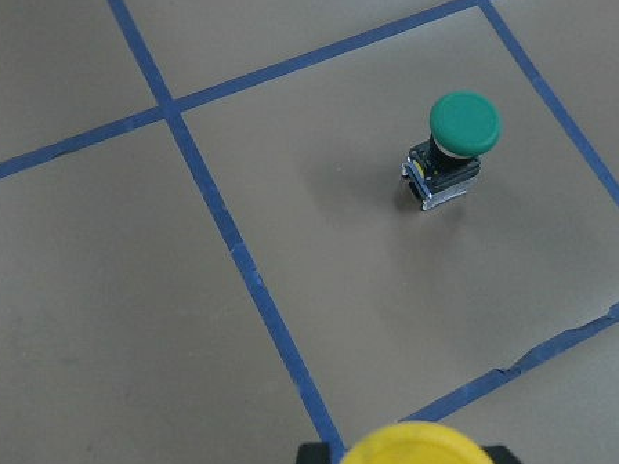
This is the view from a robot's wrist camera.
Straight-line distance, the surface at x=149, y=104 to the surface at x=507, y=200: 23.6 centimeters.
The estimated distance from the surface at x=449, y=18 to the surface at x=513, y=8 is 4.9 centimeters.
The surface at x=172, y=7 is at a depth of 44.7 centimeters.
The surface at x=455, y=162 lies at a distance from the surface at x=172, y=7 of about 22.6 centimeters.
